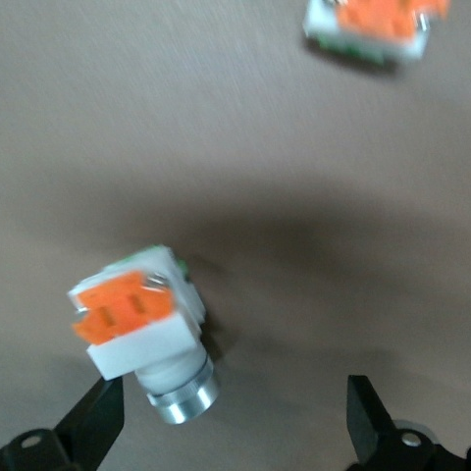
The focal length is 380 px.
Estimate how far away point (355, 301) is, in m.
0.163
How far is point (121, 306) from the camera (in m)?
0.126
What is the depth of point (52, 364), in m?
0.166
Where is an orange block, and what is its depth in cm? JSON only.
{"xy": [121, 304], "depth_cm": 12.6}
